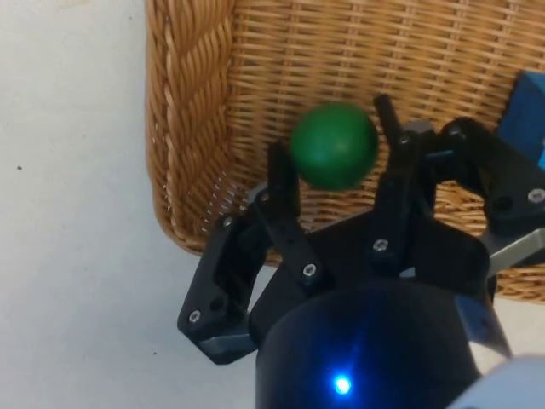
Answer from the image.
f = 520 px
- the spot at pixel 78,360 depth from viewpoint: 433 millimeters
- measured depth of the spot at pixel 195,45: 236 millimeters
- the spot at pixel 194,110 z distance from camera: 254 millimeters
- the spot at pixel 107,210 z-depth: 345 millimeters
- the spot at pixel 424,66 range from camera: 273 millimeters
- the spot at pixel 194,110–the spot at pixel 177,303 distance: 187 millimeters
